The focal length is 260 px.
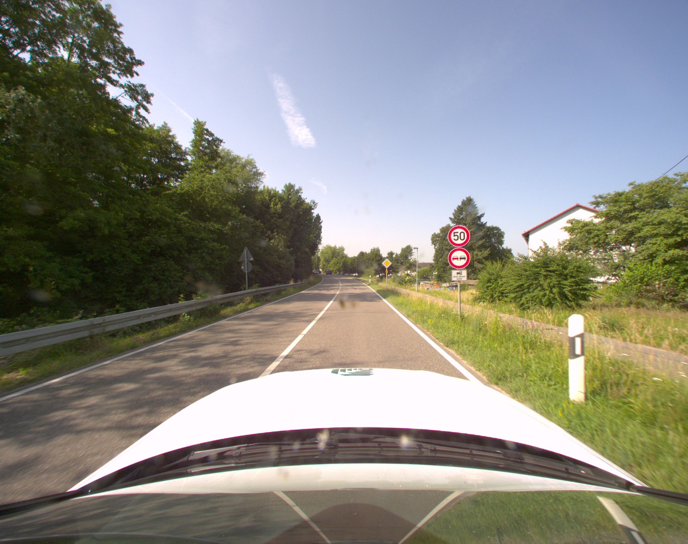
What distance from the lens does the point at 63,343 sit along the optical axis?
4.47 metres

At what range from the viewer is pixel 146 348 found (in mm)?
5560

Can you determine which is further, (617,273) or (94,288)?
(94,288)

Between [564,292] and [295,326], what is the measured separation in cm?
1069

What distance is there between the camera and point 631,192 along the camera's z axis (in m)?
11.1

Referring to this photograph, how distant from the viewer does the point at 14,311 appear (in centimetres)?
1242

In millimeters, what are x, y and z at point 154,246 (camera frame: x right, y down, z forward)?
(-12556, -1543, 16652)

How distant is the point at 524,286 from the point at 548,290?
0.89m

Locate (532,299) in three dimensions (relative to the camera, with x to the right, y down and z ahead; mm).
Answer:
(7970, 1232, 11170)

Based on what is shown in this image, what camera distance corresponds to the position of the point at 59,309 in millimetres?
12453

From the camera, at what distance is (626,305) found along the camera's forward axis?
9.96 m

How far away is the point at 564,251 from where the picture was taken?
43.6ft

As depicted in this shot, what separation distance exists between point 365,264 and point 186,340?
7205 centimetres

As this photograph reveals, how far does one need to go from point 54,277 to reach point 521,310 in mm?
20647

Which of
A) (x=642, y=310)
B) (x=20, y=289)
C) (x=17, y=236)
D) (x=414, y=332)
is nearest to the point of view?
(x=414, y=332)

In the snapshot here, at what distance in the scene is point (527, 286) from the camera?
11240 millimetres

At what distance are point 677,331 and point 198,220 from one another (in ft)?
84.0

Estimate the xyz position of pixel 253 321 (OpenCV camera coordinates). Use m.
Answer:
(-3.17, 1.68, 8.54)

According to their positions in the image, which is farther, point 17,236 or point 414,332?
point 17,236

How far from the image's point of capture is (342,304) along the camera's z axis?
1309 centimetres

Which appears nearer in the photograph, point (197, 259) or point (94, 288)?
point (94, 288)

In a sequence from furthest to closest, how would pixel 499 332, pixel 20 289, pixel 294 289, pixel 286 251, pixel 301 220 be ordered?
pixel 301 220 > pixel 286 251 > pixel 294 289 > pixel 20 289 > pixel 499 332

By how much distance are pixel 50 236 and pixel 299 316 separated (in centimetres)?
1333
